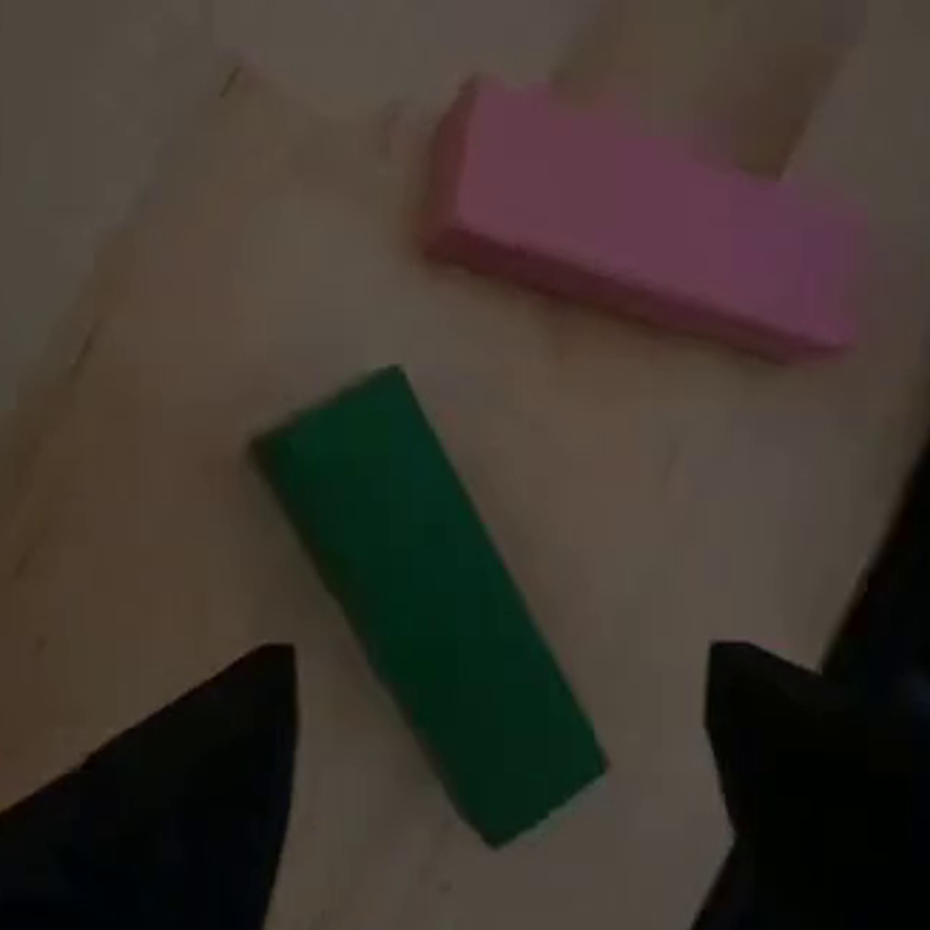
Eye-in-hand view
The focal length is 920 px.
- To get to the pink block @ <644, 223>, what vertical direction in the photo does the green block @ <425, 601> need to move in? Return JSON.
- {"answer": "up"}
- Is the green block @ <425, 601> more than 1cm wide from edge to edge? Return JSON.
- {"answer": true}
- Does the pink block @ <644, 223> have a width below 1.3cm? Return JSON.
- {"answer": false}
